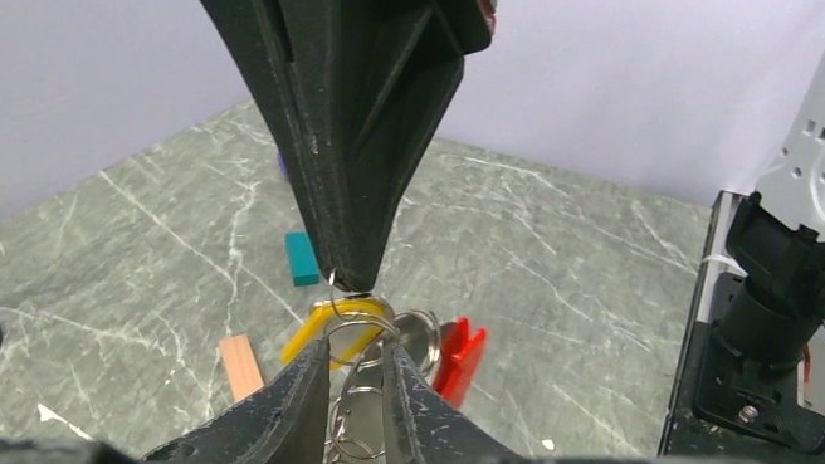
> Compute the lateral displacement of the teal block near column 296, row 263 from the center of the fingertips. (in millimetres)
left 80 mm
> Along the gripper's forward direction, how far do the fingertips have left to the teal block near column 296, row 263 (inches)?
11.2 in
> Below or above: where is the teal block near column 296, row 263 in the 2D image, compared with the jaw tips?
above
